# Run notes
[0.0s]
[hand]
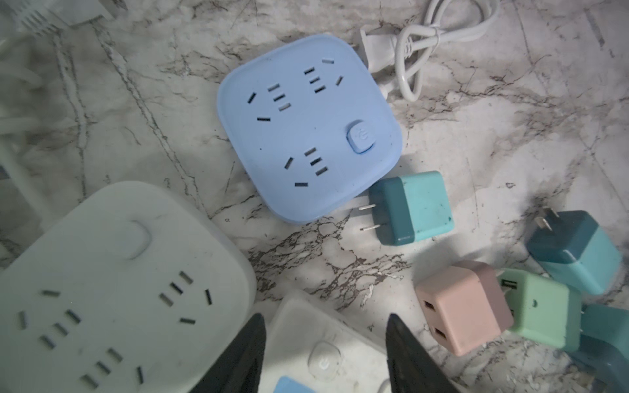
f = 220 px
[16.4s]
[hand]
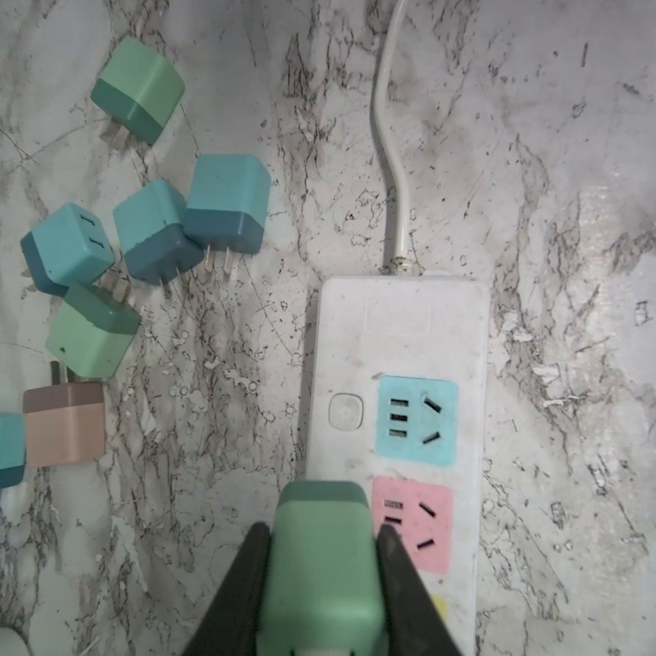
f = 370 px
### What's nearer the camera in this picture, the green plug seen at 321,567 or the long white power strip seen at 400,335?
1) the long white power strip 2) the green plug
2

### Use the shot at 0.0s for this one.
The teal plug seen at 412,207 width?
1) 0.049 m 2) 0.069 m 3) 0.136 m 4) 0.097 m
1

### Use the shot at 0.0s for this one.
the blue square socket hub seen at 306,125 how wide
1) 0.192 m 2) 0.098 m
2

